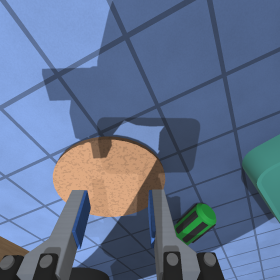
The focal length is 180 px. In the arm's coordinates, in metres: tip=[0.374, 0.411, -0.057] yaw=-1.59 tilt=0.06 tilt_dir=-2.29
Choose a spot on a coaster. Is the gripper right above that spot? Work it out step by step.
Coaster: pixel (109, 174)
Going straight down, the gripper lands at: (120, 161)
Error right in the picture ≈ -0.009 m
Error up in the picture ≈ -0.013 m
Picture right, in the arm's axes = (cos(yaw), sin(yaw)) = (cos(-1.59), sin(-1.59)) = (-0.019, -1.000)
Picture up, in the arm's axes = (-sin(yaw), cos(yaw)) = (1.000, -0.019)
Move = error right * picture right + error up * picture up = -0.009 * (-0.019, -1.000) + (-0.013) * (1.000, -0.019) = (-0.013, 0.009) m
Goal = tip + move = (0.374, 0.411) + (-0.013, 0.009) = (0.361, 0.420) m
Length of the move = sqrt((-0.013)^2 + 0.009^2) = 0.016 m
Lined up (within 0.02 m)? 0.016 < 0.02, so yes
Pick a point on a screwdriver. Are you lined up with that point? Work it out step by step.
Screwdriver: pixel (195, 223)
Going straight down, the gripper lands at: (120, 161)
Error right in the picture ≈ 0.067 m
Error up in the picture ≈ -0.067 m
Picture right, in the arm's axes = (cos(yaw), sin(yaw)) = (cos(-1.59), sin(-1.59)) = (-0.019, -1.000)
Picture up, in the arm's axes = (-sin(yaw), cos(yaw)) = (1.000, -0.019)
Move = error right * picture right + error up * picture up = 0.067 * (-0.019, -1.000) + (-0.067) * (1.000, -0.019) = (-0.068, -0.066) m
Goal = tip + move = (0.374, 0.411) + (-0.068, -0.066) = (0.306, 0.345) m
Length of the move = sqrt((-0.068)^2 + (-0.066)^2) = 0.095 m
Lined up (within 0.02 m)? 0.095 >= 0.02, so no
